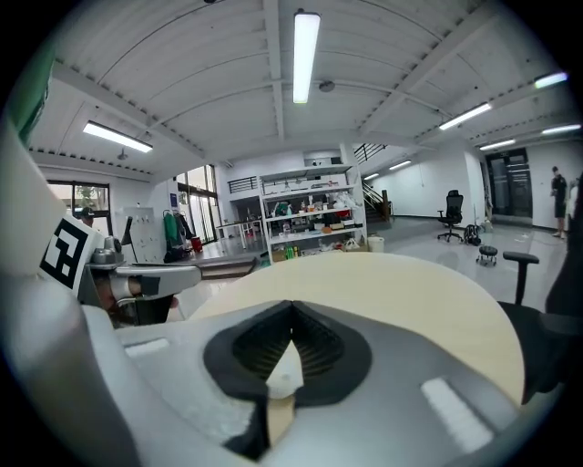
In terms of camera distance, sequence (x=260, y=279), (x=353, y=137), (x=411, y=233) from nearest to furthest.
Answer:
(x=260, y=279) → (x=353, y=137) → (x=411, y=233)

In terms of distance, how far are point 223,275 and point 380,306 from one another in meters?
2.81

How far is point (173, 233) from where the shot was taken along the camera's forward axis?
3155mm

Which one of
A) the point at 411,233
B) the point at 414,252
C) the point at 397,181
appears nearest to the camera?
the point at 414,252

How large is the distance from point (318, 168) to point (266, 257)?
222.3cm

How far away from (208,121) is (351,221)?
3.17 meters

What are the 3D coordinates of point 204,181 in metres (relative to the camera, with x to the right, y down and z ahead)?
(-4.039, -2.344, 5.354)

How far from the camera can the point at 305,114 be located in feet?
6.95

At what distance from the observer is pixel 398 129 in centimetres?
248.2

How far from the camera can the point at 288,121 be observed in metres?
2.30

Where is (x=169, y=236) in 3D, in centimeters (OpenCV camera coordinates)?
(-351.7, 10.8, 311.4)

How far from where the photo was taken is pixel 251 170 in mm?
5019

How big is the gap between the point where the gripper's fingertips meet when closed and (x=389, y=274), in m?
0.57

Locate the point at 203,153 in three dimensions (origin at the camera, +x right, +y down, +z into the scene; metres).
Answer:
(-2.103, -1.846, 2.599)

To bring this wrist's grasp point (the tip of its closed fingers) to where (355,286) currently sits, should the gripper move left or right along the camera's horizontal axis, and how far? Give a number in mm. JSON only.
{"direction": "right", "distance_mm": 241}

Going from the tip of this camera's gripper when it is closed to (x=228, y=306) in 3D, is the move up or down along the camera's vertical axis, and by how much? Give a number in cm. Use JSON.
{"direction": "down", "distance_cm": 22.3}

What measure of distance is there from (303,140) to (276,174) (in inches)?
47.04

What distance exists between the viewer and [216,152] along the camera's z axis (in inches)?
105.30

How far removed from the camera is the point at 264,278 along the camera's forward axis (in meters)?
0.65

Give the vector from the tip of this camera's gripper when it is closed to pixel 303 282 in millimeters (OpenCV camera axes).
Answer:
(51, 163, 474)

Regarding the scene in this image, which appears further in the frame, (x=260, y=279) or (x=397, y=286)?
(x=260, y=279)

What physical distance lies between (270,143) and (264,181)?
3.140 feet

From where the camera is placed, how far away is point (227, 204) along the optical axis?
5156mm

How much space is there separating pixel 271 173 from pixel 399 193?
5.14 metres

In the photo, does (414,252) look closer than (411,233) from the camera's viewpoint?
Yes

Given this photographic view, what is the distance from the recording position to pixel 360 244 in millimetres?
2477

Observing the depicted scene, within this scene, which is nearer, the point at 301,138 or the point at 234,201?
the point at 301,138
